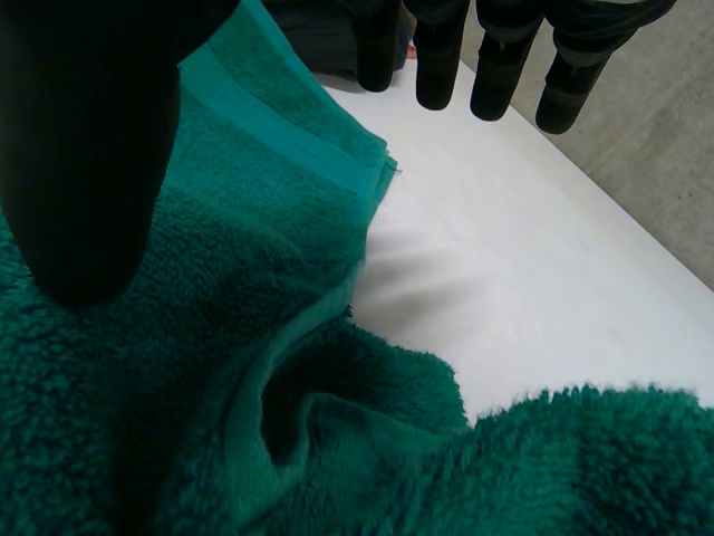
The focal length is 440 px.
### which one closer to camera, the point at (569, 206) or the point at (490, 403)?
The point at (490, 403) is nearer.

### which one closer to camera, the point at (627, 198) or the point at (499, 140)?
The point at (499, 140) is nearer.

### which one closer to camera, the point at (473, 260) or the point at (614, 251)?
The point at (473, 260) is nearer.

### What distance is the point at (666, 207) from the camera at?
I'd say 58.0 cm.

